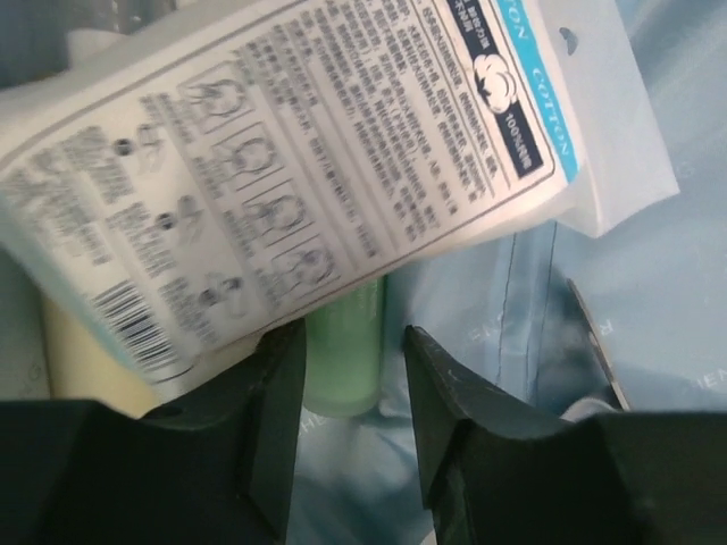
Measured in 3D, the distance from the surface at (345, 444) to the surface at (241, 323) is 10.0 cm.
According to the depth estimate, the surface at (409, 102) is 8.8 cm from the camera.
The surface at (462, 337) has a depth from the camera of 16.6 cm.
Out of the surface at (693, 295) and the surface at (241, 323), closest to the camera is the surface at (241, 323).
